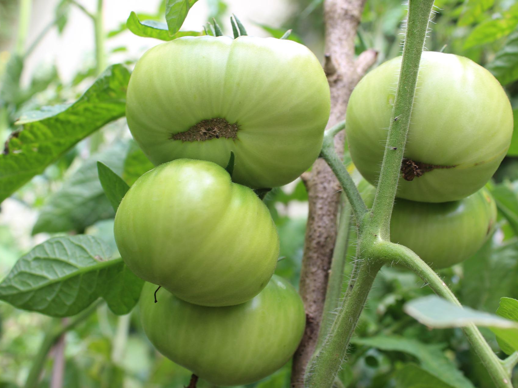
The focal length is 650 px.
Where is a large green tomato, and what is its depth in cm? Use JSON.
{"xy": [231, 106], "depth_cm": 29.7}
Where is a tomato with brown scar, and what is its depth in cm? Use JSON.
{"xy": [435, 127], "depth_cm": 30.8}
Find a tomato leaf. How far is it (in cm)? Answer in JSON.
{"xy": [69, 279], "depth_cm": 37.0}
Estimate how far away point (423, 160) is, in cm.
31.9
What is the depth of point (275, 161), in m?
0.31
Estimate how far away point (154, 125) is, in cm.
30.5
